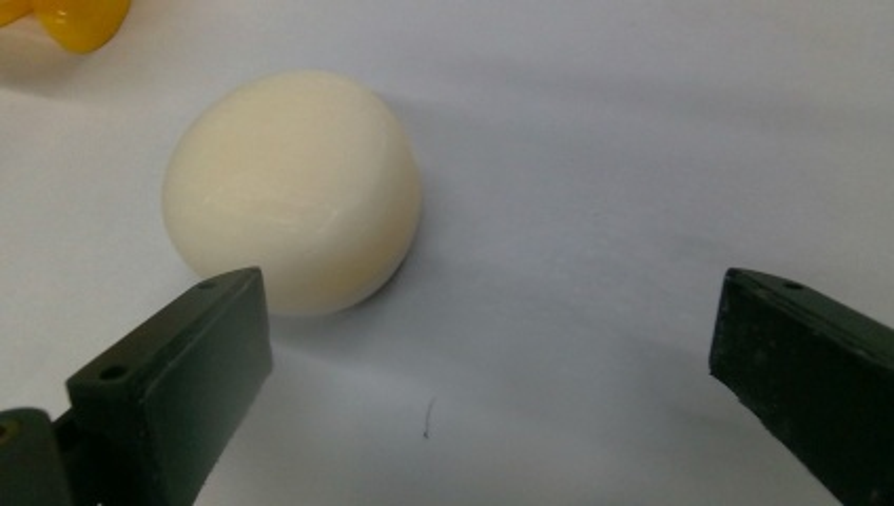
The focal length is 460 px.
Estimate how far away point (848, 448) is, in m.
0.062
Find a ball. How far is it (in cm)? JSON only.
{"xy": [294, 190], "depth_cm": 11.1}
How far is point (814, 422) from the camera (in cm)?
6.7
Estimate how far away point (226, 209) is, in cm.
11.1
